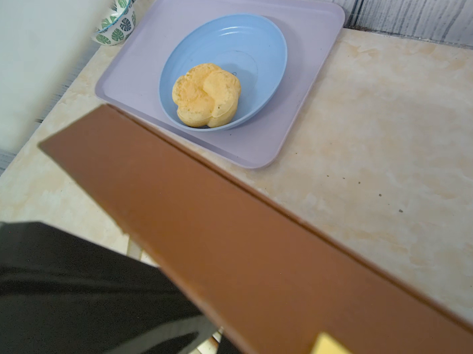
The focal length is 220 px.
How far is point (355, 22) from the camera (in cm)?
31.8
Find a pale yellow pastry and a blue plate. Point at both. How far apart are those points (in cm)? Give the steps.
Pale yellow pastry: at (206, 91), depth ~ 30.0 cm
Blue plate: at (239, 42), depth ~ 35.0 cm
Gap in the image plane ~ 9.7 cm
Depth gap = 35.0 - 30.0 = 5.0 cm
Distance = sqrt(gap in the image plane**2 + depth gap**2) = sqrt(9.7**2 + 5.0**2) = 10.9 cm
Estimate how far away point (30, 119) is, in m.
0.461
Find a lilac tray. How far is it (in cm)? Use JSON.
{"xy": [308, 22], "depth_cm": 33.2}
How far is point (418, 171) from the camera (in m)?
0.232
